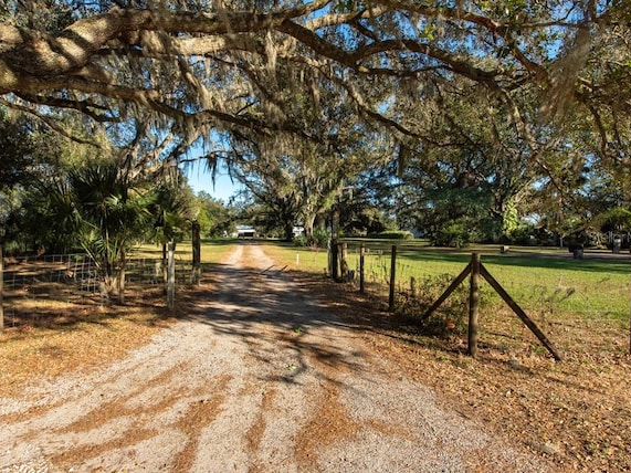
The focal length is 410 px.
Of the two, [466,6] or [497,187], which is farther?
[497,187]

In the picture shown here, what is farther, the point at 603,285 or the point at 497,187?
the point at 497,187

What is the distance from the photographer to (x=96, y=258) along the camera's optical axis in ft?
27.1

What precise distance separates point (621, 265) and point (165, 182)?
19.1 meters

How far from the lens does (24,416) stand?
3.47 meters

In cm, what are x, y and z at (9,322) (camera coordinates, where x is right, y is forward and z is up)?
(-502, 651, -140)

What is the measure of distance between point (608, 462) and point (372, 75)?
676 centimetres

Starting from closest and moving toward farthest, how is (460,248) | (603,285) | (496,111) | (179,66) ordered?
(179,66)
(496,111)
(603,285)
(460,248)

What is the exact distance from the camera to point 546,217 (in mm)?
7555

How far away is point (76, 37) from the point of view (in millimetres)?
4356

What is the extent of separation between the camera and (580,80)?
5.65m

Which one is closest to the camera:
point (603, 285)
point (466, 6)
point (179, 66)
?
point (466, 6)

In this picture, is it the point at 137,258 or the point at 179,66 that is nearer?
the point at 179,66

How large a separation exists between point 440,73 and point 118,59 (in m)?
6.11

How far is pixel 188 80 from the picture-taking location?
22.9 feet

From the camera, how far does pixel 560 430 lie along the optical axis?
11.2 ft

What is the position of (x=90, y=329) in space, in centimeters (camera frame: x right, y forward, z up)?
(-351, 622, -145)

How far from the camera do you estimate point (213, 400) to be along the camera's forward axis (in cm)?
386

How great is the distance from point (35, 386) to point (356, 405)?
129 inches

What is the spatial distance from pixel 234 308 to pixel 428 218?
35.0 meters

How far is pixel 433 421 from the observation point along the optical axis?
3.56m

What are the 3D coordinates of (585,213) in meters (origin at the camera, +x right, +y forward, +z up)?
(5.13, 7.97, 0.43)

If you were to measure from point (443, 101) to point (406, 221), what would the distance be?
42038 millimetres
